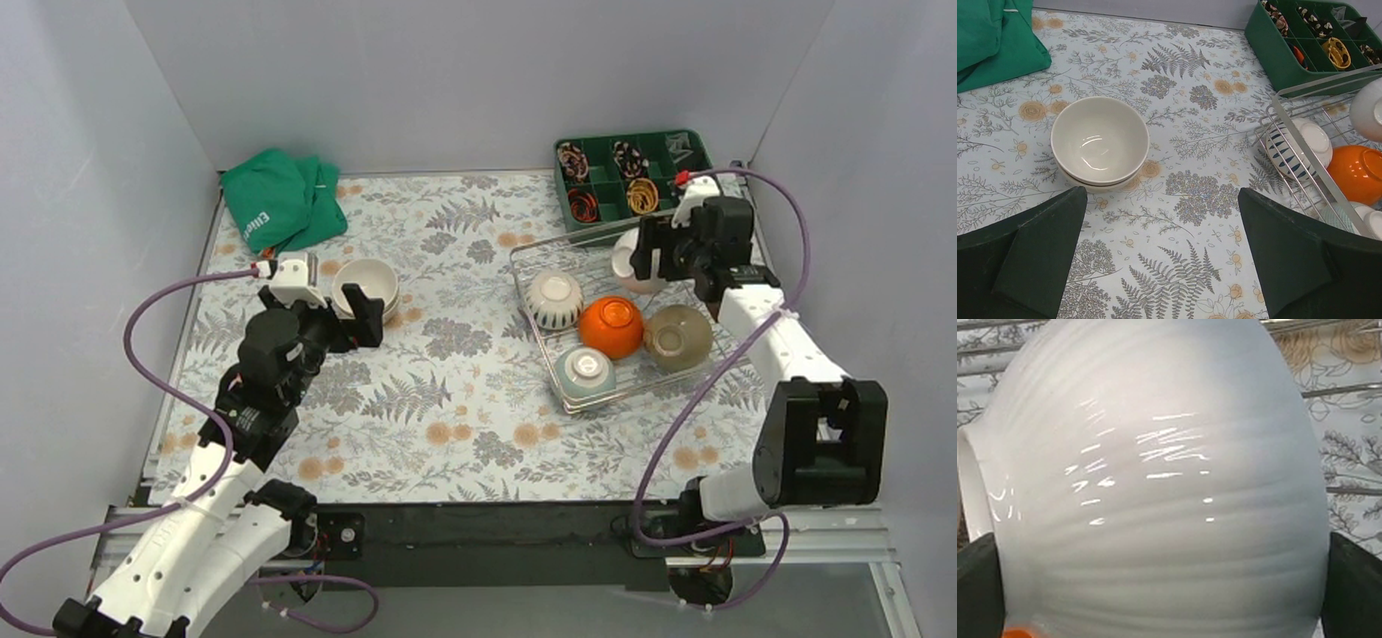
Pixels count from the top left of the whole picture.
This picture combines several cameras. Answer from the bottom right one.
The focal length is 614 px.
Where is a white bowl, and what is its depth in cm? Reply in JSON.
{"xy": [1153, 480], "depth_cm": 12.4}
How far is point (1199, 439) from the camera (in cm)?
12.7
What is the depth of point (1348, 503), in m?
0.288
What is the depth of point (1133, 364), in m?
0.132
